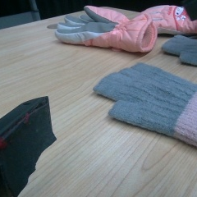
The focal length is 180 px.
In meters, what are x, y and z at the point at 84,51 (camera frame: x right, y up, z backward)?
(-0.023, 0.083, -0.323)

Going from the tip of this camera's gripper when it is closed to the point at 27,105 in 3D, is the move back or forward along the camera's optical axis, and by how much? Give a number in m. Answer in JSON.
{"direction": "back", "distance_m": 0.027}

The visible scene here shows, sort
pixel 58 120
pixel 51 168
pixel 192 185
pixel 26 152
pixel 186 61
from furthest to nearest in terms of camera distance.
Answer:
pixel 186 61
pixel 58 120
pixel 51 168
pixel 192 185
pixel 26 152

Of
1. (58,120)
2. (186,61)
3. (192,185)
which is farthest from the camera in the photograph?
(186,61)

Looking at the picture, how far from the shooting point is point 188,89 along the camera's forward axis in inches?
7.47

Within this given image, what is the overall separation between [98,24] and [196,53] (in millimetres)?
177

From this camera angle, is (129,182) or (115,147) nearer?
(129,182)

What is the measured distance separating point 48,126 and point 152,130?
0.345 feet

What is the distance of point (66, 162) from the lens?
0.148m

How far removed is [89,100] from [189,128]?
11.3 centimetres

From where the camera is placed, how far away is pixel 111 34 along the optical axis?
299 millimetres

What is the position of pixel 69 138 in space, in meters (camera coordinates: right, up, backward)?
(-0.026, -0.037, -0.168)

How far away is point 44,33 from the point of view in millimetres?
422

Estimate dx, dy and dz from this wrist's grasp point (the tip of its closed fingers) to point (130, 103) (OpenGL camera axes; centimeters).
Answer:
(1.0, 0.2, -7.2)

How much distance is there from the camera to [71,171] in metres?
0.142

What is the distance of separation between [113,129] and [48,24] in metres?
0.398

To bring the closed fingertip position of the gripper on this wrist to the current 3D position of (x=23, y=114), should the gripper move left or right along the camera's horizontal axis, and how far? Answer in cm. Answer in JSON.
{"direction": "left", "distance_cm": 5.3}

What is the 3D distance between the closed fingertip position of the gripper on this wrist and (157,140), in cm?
6.2

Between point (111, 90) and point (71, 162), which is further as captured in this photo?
point (111, 90)

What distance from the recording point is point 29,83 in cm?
24.9

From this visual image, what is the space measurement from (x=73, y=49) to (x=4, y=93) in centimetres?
14.7

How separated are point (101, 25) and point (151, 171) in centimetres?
26.5

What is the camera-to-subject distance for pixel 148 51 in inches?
11.68

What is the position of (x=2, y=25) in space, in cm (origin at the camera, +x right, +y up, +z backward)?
(-74.0, 56.8, -147.7)

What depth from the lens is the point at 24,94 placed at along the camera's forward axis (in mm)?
230

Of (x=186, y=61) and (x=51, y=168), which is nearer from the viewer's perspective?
(x=51, y=168)

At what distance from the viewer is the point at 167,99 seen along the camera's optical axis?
0.182m
